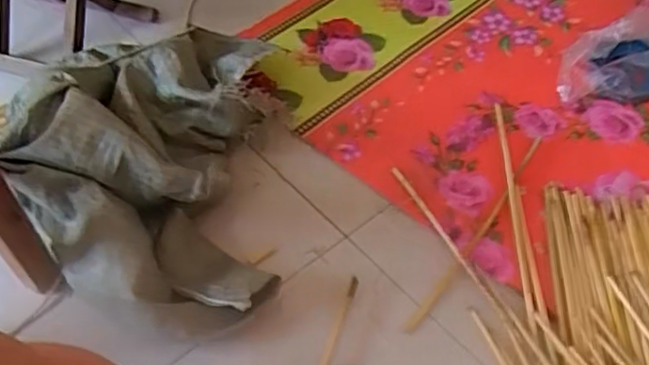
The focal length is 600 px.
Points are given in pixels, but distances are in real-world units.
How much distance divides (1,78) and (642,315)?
112.7cm

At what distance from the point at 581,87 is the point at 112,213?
0.813 meters

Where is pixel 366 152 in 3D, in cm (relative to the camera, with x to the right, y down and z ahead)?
(7.5, -5.0, 104.3)

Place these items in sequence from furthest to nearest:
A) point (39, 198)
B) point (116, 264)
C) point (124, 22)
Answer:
point (124, 22), point (39, 198), point (116, 264)

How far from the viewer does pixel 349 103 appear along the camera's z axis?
3.573 feet

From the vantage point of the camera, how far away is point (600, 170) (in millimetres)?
968

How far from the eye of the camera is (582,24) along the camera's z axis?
3.953ft

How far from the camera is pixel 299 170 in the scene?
1.020m

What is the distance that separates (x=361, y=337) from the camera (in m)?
0.809

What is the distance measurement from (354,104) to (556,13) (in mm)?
504

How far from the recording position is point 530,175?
97.3cm

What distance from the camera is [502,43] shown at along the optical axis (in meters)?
1.182

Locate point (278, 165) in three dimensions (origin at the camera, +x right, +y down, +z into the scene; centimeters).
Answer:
(-7.4, -2.7, 102.6)

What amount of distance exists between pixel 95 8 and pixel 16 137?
1.542ft

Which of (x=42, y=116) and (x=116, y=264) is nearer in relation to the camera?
(x=116, y=264)

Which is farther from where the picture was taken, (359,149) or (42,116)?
(359,149)

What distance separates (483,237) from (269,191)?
35.0 cm

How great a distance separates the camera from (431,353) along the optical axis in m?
0.798

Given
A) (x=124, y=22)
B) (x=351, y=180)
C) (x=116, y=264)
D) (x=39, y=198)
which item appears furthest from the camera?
(x=124, y=22)

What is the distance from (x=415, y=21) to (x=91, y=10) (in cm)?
64.1

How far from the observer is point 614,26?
1082 mm

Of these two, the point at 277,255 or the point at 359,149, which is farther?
the point at 359,149

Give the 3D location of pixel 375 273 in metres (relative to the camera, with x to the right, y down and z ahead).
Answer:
(0.079, 0.139, 0.905)
